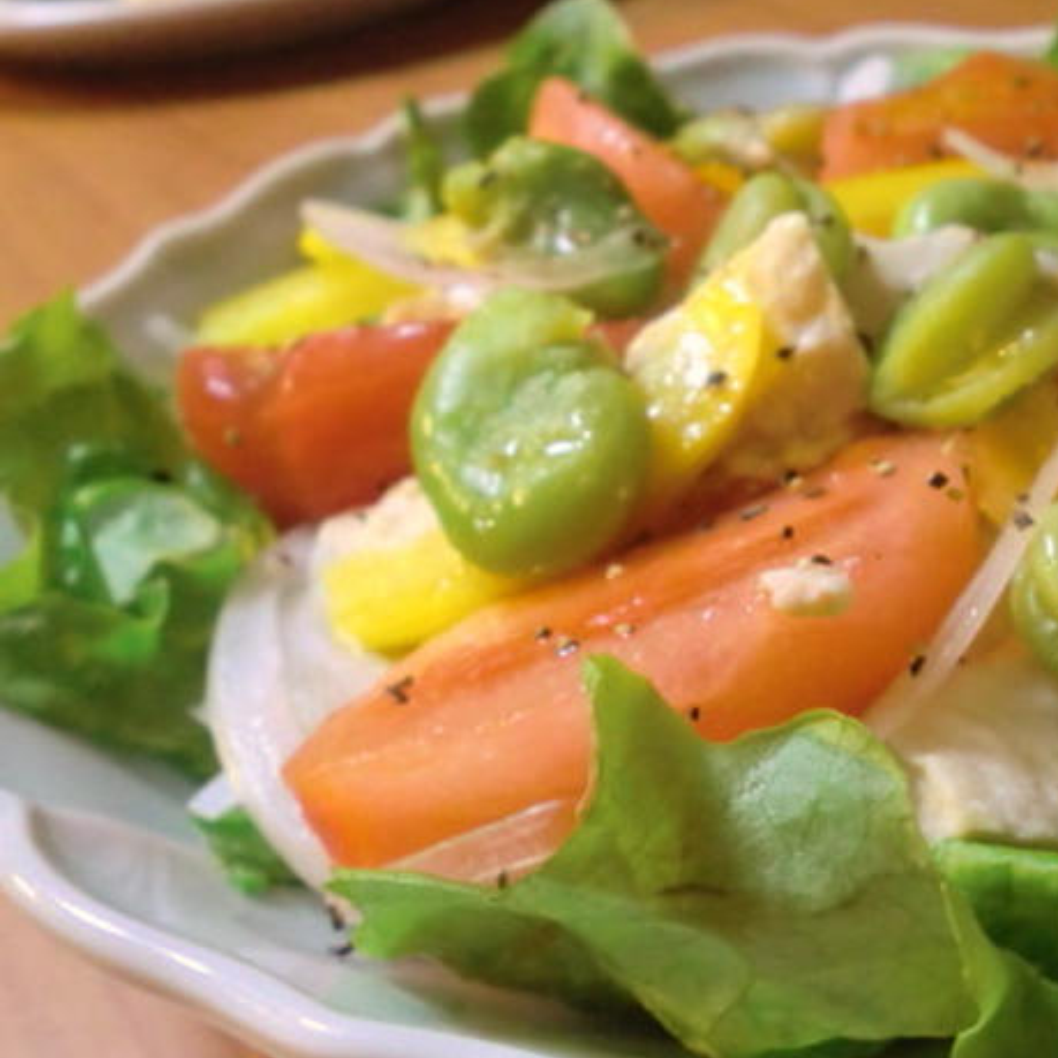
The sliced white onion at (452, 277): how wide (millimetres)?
6
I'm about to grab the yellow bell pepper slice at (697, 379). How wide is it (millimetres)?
10
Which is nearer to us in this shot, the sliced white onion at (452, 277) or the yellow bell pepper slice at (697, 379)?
yellow bell pepper slice
